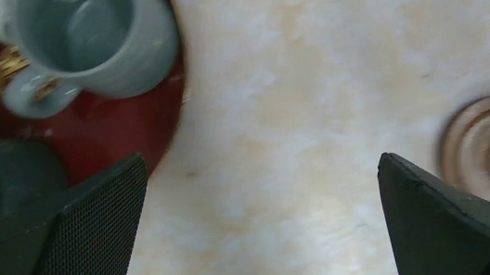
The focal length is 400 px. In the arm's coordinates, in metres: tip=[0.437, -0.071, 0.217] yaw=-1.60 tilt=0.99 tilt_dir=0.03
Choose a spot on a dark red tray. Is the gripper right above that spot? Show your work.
Dark red tray: pixel (113, 130)
Going straight down, the gripper lands at: (282, 162)
Gap right in the picture ~ -0.146 m
Gap up in the picture ~ 0.028 m
Picture right, in the arm's axes = (cos(yaw), sin(yaw)) = (cos(-1.60), sin(-1.60)) = (-0.029, -1.000)
Picture up, in the arm's axes = (-sin(yaw), cos(yaw)) = (1.000, -0.029)
Move = gap right * picture right + gap up * picture up = -0.146 * (-0.029, -1.000) + 0.028 * (1.000, -0.029) = (0.032, 0.145) m
Target = tip + move = (0.437, -0.071) + (0.032, 0.145) = (0.469, 0.074) m
Distance to move = sqrt(0.032**2 + 0.145**2) = 0.148 m
Lined up (within 0.02 m)? 0.148 >= 0.02, so no
